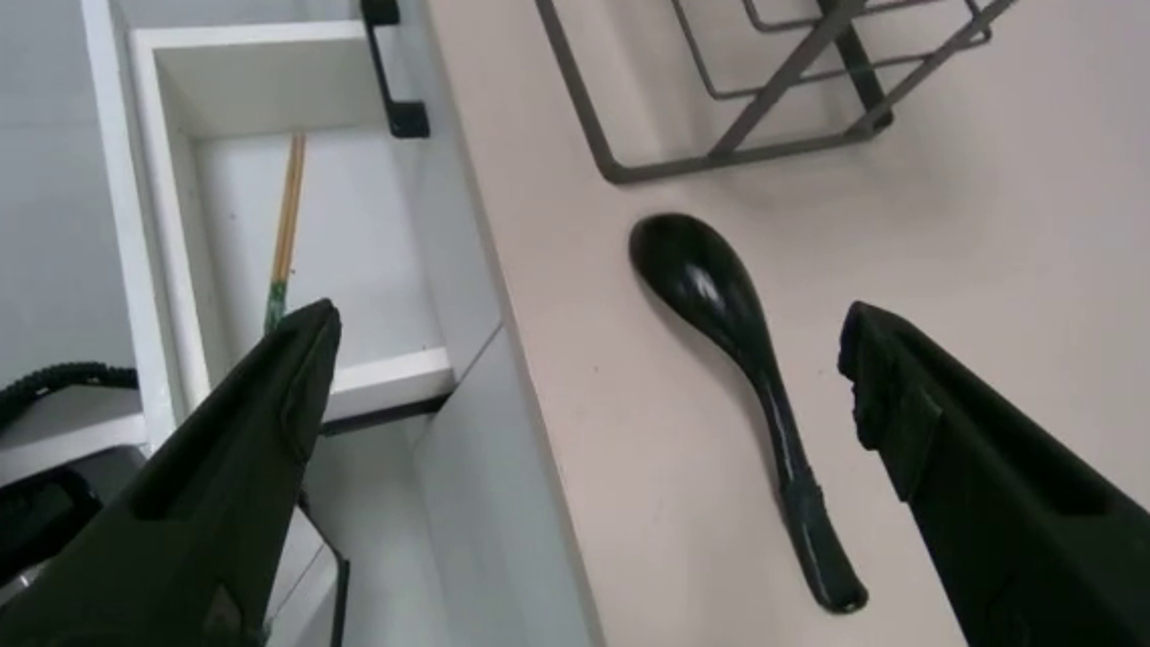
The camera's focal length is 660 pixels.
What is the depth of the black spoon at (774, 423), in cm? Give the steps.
Real span ≈ 16.1 cm
Endpoints: (661, 215), (866, 591)
Span in pixels = √((866 − 661)² + (591 − 215)²) = 428 px
Depth = focal length × real span / span in pixels = 660 × 16.1 / 428 = 24.8 cm
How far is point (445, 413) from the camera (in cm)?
53.7
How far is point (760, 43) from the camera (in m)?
0.308
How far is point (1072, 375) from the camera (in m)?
0.318
